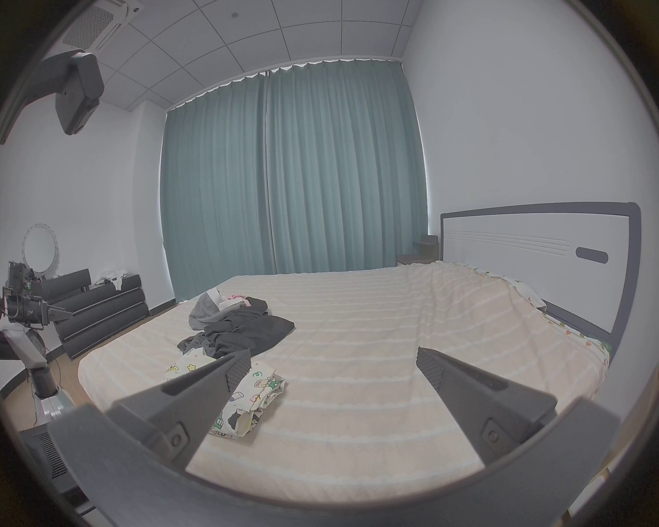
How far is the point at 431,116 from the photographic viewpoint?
1228mm

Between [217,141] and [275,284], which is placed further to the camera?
[217,141]

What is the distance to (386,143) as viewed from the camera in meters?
1.61

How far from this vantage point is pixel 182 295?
2.05 m

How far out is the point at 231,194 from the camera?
1775mm

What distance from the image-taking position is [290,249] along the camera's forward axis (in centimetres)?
186.2

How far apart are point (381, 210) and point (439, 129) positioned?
0.96 m

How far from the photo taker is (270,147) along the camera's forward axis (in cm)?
165.5

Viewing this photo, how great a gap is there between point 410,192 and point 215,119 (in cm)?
249.4

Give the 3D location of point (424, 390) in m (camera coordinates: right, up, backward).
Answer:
(0.212, -0.281, -0.315)

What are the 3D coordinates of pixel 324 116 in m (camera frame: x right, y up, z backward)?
(-0.052, 1.580, -1.574)

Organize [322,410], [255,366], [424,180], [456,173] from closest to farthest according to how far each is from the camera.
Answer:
[322,410] < [255,366] < [456,173] < [424,180]

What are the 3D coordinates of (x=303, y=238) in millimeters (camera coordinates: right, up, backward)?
(-266, 265, -1838)

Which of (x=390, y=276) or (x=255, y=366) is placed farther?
(x=390, y=276)

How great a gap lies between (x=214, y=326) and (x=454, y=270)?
3.773 ft

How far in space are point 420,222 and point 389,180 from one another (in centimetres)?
55.4

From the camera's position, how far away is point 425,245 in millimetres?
1603

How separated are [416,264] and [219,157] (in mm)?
2380

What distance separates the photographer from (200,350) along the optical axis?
0.40 metres

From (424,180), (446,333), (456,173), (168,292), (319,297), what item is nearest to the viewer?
(446,333)

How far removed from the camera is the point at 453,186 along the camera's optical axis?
1.19 metres

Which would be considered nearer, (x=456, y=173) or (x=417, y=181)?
(x=456, y=173)

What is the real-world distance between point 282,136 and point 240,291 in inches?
64.56
